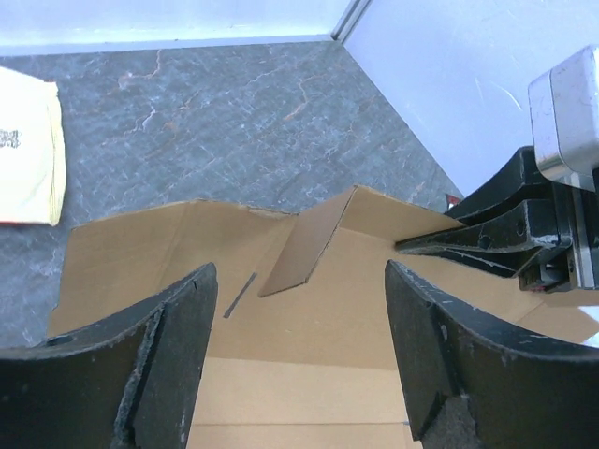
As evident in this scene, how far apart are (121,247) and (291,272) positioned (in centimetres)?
9.3

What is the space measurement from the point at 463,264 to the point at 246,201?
29.8cm

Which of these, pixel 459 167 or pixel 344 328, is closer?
pixel 344 328

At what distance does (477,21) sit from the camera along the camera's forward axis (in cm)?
64.6

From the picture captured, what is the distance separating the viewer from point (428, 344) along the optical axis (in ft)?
0.33

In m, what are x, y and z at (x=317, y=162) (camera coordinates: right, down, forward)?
(0.019, -0.099, 0.577)

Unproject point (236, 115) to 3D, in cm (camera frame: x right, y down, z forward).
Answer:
(-10.2, -16.3, 54.4)

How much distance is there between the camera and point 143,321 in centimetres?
8.7

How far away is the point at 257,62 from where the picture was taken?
628mm

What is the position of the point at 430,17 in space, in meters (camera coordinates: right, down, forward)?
(0.240, -0.400, 0.698)

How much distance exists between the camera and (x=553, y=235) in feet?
0.54

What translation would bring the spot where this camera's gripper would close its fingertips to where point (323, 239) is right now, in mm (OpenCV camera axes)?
(12, -12, 38)

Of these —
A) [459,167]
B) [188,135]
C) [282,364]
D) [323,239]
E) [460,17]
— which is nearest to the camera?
[323,239]

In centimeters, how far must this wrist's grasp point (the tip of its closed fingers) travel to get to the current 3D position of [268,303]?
16.1

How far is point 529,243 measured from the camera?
0.548 feet

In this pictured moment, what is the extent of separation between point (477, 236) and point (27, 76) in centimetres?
47.2

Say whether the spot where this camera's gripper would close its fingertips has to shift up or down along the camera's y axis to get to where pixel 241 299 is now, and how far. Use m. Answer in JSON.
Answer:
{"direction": "down", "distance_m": 0.039}

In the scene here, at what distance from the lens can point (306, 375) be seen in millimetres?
394

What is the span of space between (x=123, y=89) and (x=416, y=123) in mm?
559

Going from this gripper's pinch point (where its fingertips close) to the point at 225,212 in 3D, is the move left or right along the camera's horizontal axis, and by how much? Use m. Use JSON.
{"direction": "left", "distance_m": 0.044}

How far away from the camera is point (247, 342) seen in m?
0.34

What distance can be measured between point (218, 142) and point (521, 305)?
414mm

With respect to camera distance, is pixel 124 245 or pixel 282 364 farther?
pixel 282 364

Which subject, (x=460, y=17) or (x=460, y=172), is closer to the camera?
(x=460, y=17)

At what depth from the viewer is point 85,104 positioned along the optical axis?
0.43m

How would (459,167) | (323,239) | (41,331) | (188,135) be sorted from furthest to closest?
(459,167) → (188,135) → (41,331) → (323,239)

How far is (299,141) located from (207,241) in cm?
38.6
